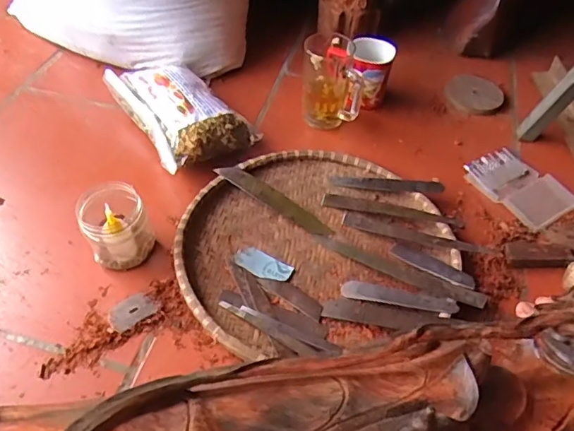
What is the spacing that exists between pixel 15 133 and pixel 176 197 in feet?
0.992

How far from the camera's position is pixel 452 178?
0.741 meters

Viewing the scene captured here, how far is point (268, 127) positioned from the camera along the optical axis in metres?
0.830

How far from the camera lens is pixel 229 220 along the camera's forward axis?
0.665 metres

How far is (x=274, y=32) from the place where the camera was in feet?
3.507

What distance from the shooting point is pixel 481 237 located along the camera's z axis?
26.09 inches

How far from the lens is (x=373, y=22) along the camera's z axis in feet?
3.151

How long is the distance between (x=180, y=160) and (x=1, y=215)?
0.247m

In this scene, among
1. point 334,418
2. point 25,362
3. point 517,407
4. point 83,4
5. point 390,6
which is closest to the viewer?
point 334,418

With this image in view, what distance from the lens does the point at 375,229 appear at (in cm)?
65.5

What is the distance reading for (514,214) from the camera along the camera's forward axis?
686 mm

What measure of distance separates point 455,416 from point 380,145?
0.562m

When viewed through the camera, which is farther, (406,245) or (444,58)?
(444,58)

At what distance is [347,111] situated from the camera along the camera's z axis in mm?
784

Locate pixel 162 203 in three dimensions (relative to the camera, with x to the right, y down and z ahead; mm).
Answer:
(-176, -16, 707)

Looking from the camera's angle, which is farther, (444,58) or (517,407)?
(444,58)

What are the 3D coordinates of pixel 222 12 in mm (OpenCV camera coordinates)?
(-110, -344, 850)

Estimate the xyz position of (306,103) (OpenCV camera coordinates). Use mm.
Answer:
(31, -176, 792)

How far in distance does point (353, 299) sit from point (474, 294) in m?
0.136

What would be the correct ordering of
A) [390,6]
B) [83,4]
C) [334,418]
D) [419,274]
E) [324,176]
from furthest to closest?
1. [390,6]
2. [83,4]
3. [324,176]
4. [419,274]
5. [334,418]

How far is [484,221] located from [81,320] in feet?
1.728

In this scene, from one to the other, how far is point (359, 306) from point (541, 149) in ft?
1.441
